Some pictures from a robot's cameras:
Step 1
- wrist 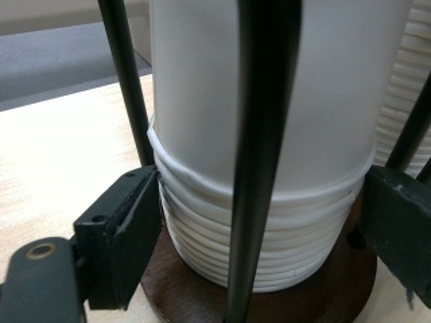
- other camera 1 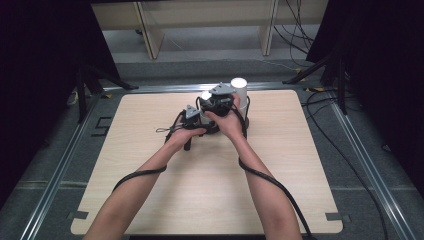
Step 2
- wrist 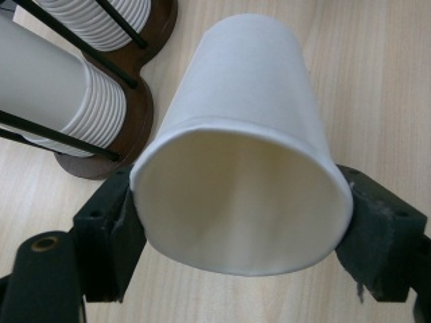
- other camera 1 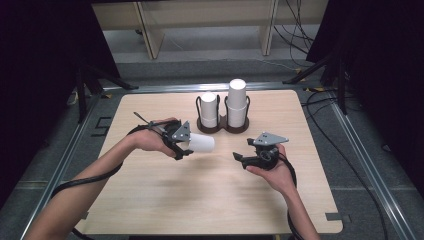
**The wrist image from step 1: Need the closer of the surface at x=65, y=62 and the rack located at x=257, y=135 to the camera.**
It's the rack located at x=257, y=135.

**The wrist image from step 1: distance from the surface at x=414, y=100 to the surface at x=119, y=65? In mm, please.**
The distance is about 116mm.

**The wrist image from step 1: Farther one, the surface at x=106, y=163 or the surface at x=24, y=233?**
That's the surface at x=106, y=163.

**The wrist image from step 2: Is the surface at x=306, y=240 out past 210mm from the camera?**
Nope

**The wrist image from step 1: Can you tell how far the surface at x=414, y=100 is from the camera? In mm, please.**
The camera is 117mm from the surface at x=414, y=100.

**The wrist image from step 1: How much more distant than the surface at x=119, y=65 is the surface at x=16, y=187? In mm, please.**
Just about 66mm.

